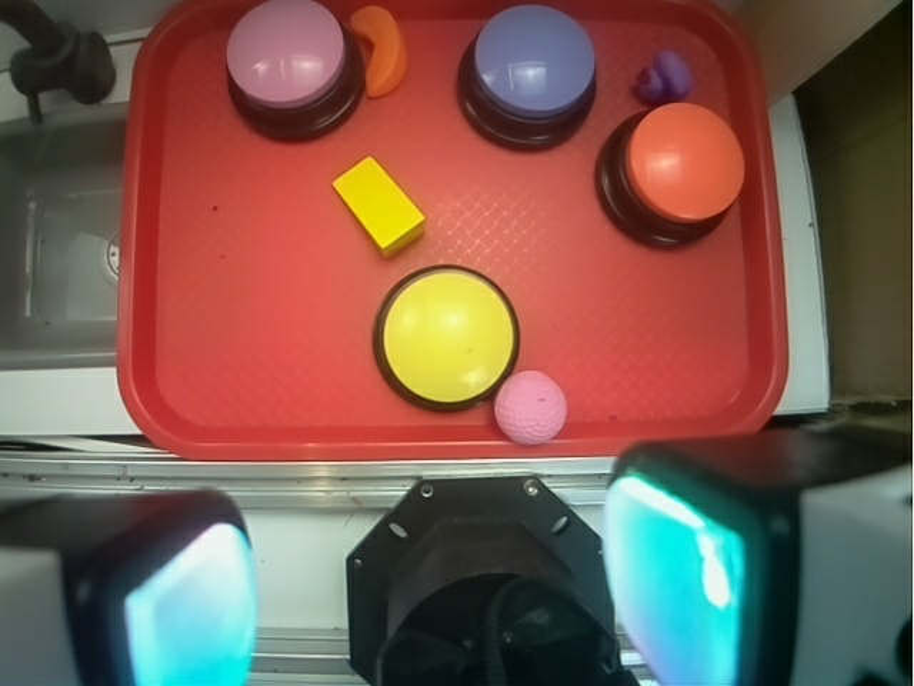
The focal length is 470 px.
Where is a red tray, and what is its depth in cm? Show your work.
Location: (227, 400)
Opposite edges: (122, 230), (777, 230)
Apparent size = 777 - 122 = 655 px
Actual size ≈ 41.1 cm
Depth = focal length · actual size / apparent size = 470 · 41.1 / 655 = 29.5 cm
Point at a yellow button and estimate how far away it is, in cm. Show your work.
Location: (447, 336)
Opposite edges: (394, 287), (496, 390)
Apparent size = √((496 - 394)² + (390 - 287)²) = 145 px
Actual size ≈ 8.0 cm
Depth = focal length · actual size / apparent size = 470 · 8.0 / 145 = 25.9 cm
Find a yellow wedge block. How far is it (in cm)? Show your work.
Location: (379, 203)
Opposite edges: (359, 221), (401, 189)
Apparent size = √((401 - 359)² + (221 - 189)²) = 53 px
Actual size ≈ 3.1 cm
Depth = focal length · actual size / apparent size = 470 · 3.1 / 53 = 27.5 cm
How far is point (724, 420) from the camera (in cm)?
28.4
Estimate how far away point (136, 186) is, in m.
0.281
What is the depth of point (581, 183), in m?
0.293
